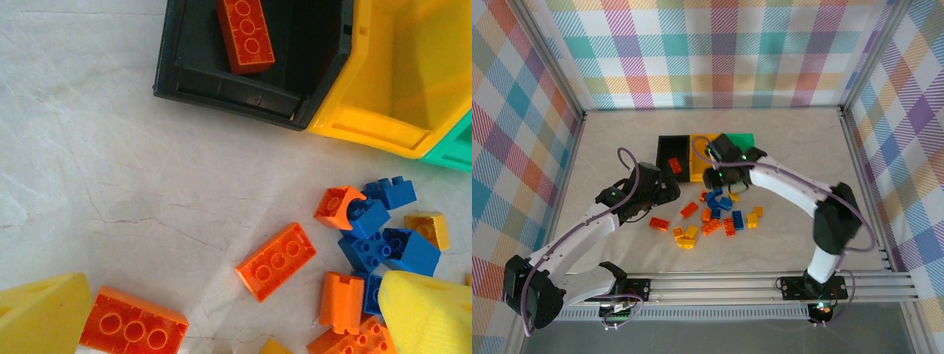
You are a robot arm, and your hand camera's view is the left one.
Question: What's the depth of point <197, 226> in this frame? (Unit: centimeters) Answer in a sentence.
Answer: Seen from the camera, point <197, 226> lies at a depth of 22.7cm.

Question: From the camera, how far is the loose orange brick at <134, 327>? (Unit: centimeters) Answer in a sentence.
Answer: The estimated depth of the loose orange brick at <134, 327> from the camera is 18.8cm.

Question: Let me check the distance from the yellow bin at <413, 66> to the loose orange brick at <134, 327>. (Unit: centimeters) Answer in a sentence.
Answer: A string stretched from the yellow bin at <413, 66> to the loose orange brick at <134, 327> would measure 32.8cm.

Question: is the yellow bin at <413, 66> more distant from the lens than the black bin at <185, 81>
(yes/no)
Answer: yes

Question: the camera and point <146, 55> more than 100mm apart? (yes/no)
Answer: yes

